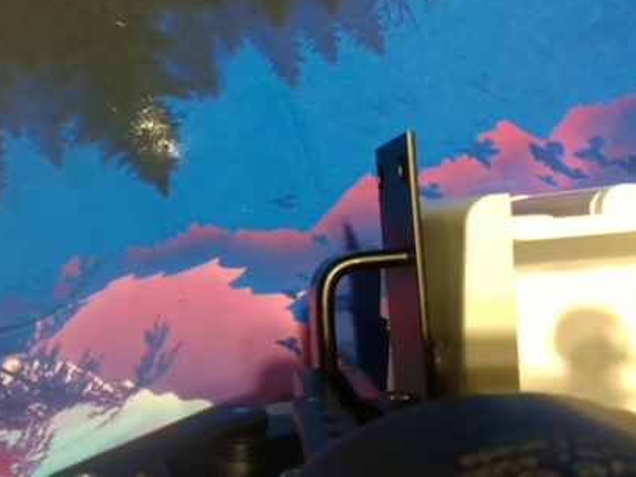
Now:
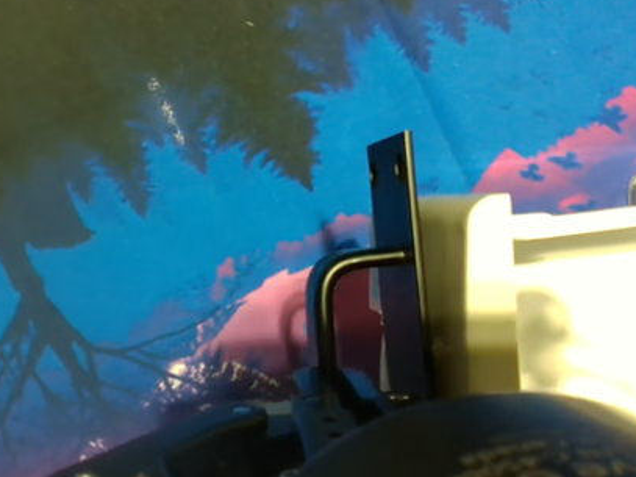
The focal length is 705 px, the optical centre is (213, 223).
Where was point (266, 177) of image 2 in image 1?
[122, 179]
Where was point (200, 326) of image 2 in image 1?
[39, 323]
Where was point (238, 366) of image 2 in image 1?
[73, 368]
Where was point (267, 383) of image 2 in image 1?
[102, 388]
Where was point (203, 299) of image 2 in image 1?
[45, 296]
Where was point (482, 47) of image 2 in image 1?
[353, 68]
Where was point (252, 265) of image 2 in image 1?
[98, 266]
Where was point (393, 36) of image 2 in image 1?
[263, 49]
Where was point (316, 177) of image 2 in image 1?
[172, 183]
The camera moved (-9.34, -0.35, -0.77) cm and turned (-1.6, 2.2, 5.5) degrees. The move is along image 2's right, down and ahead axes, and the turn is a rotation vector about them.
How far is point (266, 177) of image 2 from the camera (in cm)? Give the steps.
Match in image 1: (122, 179)
Lens distortion: small
Without the rotation = (122, 179) rotated by (1.6, -2.2, -5.5) degrees = (89, 169)
Disparity in x = 89 − 266 = -177 px
Pixels from centre = 89 − 213 = -124 px
Depth = (focal length × move right − pixels from centre × move ahead) / disparity = (705 × (-9.34) − (-124) × (-0.77)) / (-177) = (-6584.7 − 95.48) / (-177) = -6680.18 / (-177) = 37.7 cm
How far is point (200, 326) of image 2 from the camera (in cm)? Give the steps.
Match in image 1: (39, 323)
Lens distortion: small
Without the rotation = (39, 323) rotated by (1.6, -2.2, -5.5) degrees = (20, 322)
Disparity in x = 20 − 200 = -180 px
Pixels from centre = 20 − 213 = -193 px
Depth = (focal length × move right − pixels from centre × move ahead) / disparity = (705 × (-9.34) − (-193) × (-0.77)) / (-180) = (-6584.7 − 148.61) / (-180) = -6733.31 / (-180) = 37.4 cm
